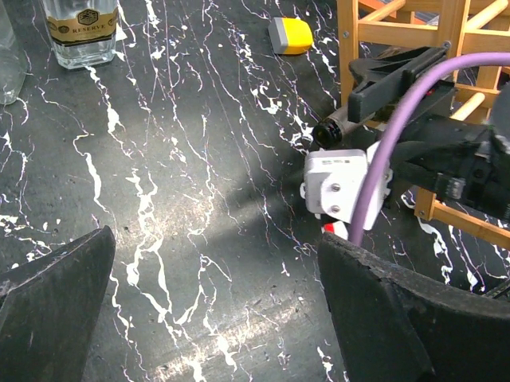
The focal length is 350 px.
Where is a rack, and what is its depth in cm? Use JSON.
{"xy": [484, 17], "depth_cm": 32.8}
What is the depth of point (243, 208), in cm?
37.9
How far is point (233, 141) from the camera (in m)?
0.398
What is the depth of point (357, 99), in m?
0.244
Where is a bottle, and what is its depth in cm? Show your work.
Position in the image: (80, 19)
Opposite edges: (50, 34), (115, 34)
Size in pixels = 115 - 50 = 65 px
True size ≈ 5.9 cm
Depth = focal length × true size / size in pixels = 350 × 5.9 / 65 = 31.8 cm
